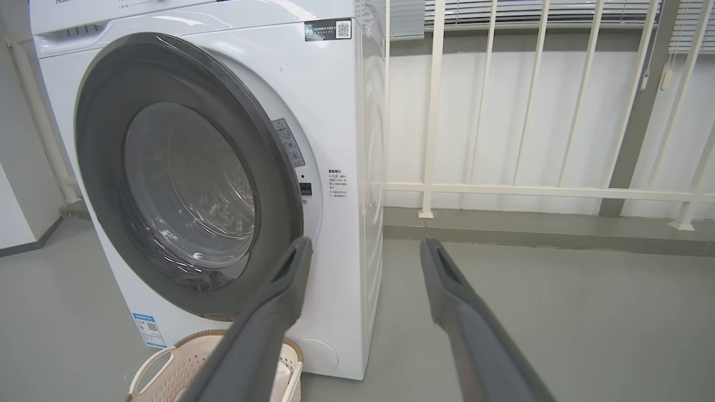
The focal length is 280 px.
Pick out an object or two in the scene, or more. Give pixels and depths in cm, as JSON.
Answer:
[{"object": "white wall", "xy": [503, 203], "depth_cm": 142.7}, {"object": "low grey step", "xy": [558, 231], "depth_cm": 119.2}]

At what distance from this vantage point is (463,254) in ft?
3.898

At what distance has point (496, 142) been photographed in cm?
131.0

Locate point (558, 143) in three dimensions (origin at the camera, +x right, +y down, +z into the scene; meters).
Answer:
(0.950, -0.378, 1.261)

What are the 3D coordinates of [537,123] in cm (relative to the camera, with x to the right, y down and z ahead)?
(84.1, -46.6, 125.4)

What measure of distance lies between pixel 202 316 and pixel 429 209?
42.99 inches

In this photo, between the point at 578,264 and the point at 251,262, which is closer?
the point at 251,262

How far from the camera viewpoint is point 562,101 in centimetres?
120.3

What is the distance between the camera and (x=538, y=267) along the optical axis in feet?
3.501

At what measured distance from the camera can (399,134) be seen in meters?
1.364

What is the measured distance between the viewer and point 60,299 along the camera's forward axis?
963 millimetres

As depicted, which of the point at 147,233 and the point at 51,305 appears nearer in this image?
the point at 147,233

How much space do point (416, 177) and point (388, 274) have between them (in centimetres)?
59.5

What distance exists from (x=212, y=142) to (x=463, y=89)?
117.6 centimetres

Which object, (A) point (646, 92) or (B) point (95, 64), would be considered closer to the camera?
(B) point (95, 64)

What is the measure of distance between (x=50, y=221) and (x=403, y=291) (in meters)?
1.957

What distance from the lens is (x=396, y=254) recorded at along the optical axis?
1.199 m

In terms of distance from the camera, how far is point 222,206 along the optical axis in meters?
0.568
